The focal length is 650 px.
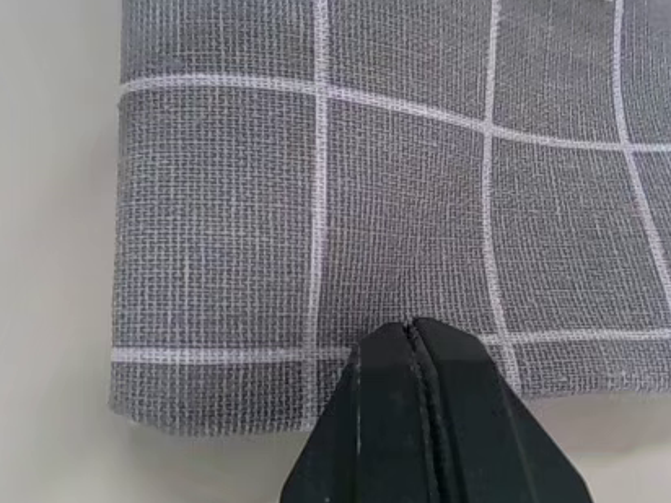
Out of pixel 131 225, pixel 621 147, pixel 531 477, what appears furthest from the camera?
pixel 621 147

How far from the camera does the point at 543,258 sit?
0.114 meters

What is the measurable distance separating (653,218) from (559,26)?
1.70 inches

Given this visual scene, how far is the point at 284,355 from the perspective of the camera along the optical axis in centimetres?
9.2

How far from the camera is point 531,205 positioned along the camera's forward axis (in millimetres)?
117

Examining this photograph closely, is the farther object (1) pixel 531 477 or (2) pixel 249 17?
(2) pixel 249 17

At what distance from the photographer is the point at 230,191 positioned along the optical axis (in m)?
0.094

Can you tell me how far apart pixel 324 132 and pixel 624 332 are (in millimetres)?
64

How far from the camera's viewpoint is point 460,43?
11.5 cm

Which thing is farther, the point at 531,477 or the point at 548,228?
the point at 548,228

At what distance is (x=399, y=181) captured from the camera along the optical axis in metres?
0.106

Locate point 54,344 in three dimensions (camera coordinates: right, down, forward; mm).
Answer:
(-45, 15, 105)

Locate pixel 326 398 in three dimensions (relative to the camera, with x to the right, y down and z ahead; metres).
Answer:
(-0.001, 0.021, 0.091)

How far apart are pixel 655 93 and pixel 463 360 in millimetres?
98

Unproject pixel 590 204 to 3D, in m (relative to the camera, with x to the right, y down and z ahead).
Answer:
(0.049, -0.009, 0.120)

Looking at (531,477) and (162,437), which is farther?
(162,437)

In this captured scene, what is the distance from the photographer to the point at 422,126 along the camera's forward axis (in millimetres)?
109

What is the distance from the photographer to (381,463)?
0.062 m

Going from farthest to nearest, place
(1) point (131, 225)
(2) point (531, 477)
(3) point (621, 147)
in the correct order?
(3) point (621, 147)
(1) point (131, 225)
(2) point (531, 477)

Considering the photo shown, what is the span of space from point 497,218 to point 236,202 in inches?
1.86

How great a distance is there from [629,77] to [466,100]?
46mm

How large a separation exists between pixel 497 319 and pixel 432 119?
36 mm

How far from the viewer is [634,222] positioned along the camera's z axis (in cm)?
12.1
